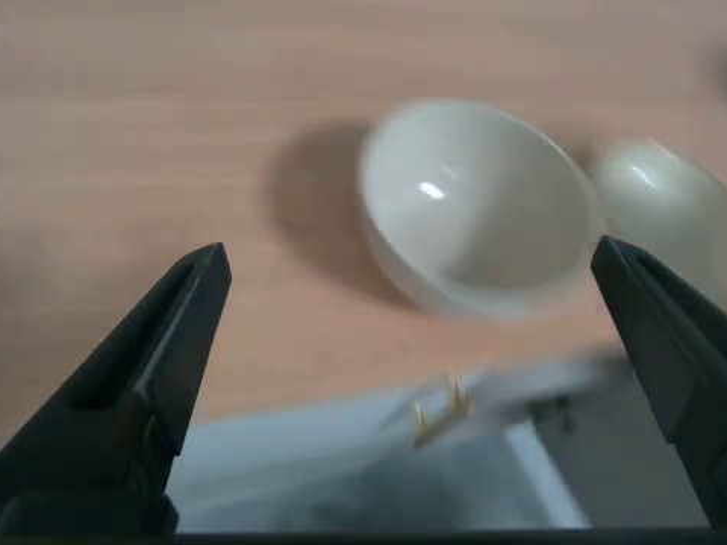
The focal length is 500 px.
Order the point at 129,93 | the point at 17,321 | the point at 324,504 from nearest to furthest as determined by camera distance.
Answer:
the point at 17,321
the point at 129,93
the point at 324,504

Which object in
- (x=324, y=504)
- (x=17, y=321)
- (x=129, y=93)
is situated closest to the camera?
(x=17, y=321)

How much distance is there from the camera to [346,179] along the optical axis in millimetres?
341

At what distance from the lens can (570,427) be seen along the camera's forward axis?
0.89 metres

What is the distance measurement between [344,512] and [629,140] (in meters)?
0.83

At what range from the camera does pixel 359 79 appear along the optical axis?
399 millimetres

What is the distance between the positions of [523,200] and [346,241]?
117mm

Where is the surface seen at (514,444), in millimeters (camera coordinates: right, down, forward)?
(337, 385, 1086)

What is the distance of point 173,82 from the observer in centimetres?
35.5

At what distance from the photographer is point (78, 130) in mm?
317

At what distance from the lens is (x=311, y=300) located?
11.48 inches

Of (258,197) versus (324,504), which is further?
(324,504)

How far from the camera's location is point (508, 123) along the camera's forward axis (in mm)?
309

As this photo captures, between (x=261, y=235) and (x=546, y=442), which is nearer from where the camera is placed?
(x=261, y=235)

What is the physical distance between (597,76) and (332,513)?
2.813 feet

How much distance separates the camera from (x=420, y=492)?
1.00 m

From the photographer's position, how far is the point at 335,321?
288 millimetres

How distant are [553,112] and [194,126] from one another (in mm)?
301

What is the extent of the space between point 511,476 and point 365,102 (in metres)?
0.93

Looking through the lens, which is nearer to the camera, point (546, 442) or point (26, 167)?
point (26, 167)

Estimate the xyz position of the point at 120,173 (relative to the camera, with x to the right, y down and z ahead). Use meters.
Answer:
(-0.150, -0.061, 0.308)

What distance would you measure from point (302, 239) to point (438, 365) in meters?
0.11

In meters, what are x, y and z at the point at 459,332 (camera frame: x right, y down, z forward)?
(0.059, 0.037, 0.301)
